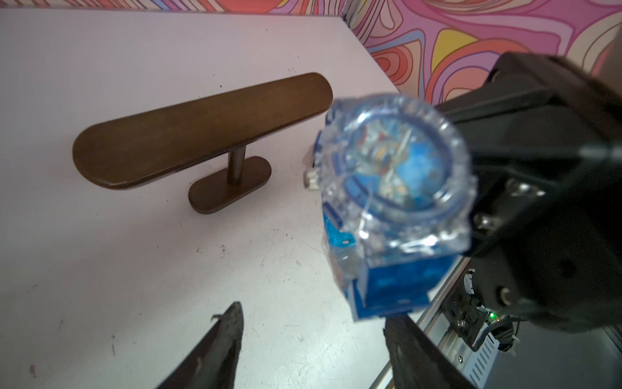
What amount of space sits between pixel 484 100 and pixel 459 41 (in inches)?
25.35

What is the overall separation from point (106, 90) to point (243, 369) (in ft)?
1.362

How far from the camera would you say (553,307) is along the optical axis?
80mm

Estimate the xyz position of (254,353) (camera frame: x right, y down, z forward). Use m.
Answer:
(-0.068, 0.180, 0.259)

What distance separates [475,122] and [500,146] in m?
0.015

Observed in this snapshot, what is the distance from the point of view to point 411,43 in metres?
0.641

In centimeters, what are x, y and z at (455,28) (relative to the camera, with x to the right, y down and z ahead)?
(36.2, -38.4, 54.8)

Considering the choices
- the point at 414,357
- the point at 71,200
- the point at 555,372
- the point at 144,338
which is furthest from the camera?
the point at 555,372

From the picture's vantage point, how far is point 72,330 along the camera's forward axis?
0.214 metres

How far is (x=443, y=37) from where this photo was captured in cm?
57.3

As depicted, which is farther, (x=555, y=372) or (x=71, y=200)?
(x=555, y=372)

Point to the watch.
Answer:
[394,181]

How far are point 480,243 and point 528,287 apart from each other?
2.1 cm

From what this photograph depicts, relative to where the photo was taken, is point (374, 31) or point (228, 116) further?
point (374, 31)

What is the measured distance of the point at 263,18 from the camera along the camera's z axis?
550 mm

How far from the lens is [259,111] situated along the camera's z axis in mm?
216

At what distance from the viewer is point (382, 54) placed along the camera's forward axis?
72.2 cm

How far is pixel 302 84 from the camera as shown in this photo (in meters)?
0.249

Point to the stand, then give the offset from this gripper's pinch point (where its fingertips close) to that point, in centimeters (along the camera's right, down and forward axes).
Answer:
(201, 130), offset (-9.4, -9.8, 8.9)
